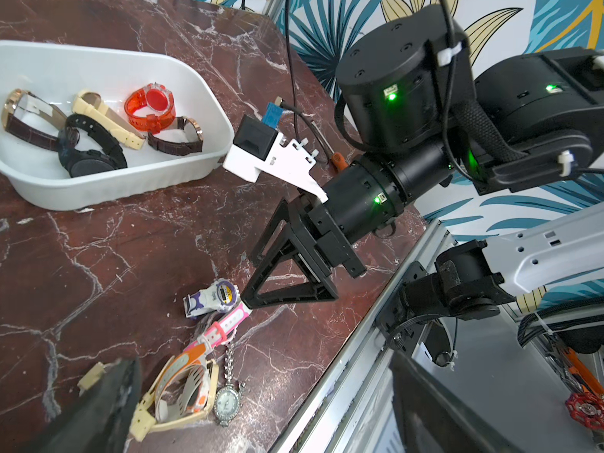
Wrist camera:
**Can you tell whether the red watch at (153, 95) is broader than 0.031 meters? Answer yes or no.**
yes

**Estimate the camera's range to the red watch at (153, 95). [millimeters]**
The camera sees the red watch at (153, 95) at a depth of 359 millimeters.

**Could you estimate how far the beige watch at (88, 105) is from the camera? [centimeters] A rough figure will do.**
The beige watch at (88, 105) lies at roughly 30 centimeters from the camera.

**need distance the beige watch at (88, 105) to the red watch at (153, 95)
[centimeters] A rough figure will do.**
The segment joining the beige watch at (88, 105) and the red watch at (153, 95) has a length of 9 centimeters.

